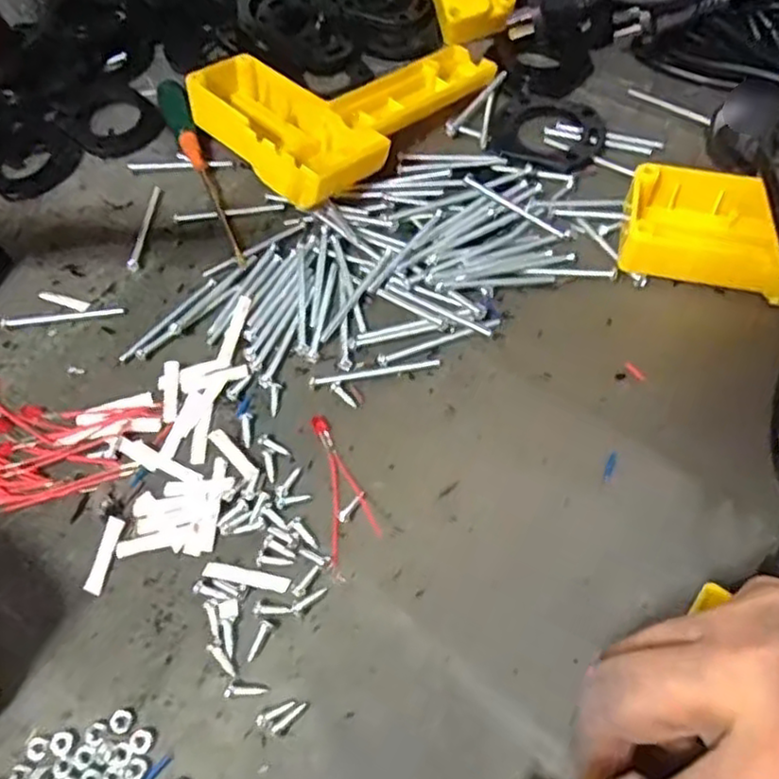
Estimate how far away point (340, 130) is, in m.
0.358
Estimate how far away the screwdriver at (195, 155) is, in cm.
36.4
